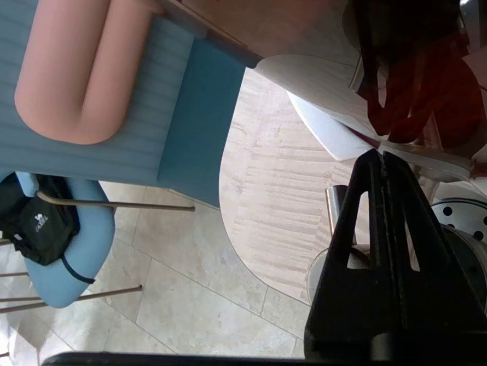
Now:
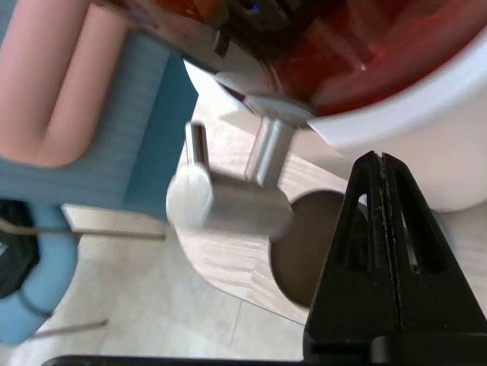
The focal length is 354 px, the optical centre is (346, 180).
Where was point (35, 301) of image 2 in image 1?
[77, 268]
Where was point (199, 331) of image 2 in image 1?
[231, 300]
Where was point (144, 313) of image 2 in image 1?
[177, 280]
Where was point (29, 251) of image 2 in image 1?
[70, 221]
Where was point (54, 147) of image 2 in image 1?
[90, 125]
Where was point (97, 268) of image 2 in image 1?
[130, 236]
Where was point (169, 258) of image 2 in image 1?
[199, 228]
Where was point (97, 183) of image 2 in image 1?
[130, 159]
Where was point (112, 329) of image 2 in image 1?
[148, 294]
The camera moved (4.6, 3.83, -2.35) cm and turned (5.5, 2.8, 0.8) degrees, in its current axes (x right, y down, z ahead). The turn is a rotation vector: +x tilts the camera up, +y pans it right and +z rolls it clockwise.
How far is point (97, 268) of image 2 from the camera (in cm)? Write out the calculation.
In image 1: (130, 236)
Lens distortion: small
With the camera's turn undone = (130, 236) rotated by (-5.5, -2.8, -0.8) degrees = (102, 277)
Parallax in y = 277 - 268 = 9 px, too small to triangulate
Estimated depth ≈ 180.3 cm
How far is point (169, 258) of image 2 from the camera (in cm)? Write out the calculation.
In image 1: (199, 228)
Lens distortion: small
With the camera's turn undone = (199, 228) rotated by (-5.5, -2.8, -0.8) degrees = (176, 267)
Parallax in y = 267 - 258 = 9 px, too small to triangulate
Estimated depth ≈ 159.1 cm
